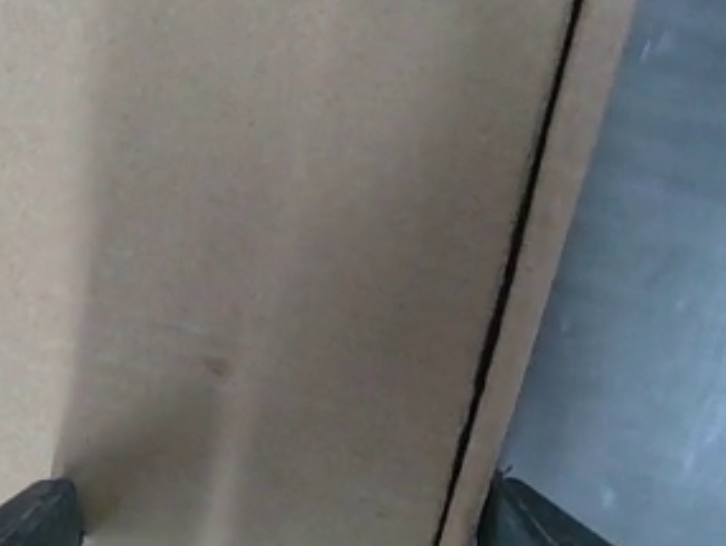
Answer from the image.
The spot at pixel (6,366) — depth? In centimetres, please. Roughly 15.7 cm
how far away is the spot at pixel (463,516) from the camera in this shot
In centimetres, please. Roughly 15.5 cm
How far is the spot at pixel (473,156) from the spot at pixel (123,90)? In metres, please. Roughly 0.051 m
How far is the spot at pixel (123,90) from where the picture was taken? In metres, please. Roughly 0.145 m
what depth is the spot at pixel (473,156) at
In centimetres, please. Roughly 14.3 cm
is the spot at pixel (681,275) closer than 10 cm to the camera No
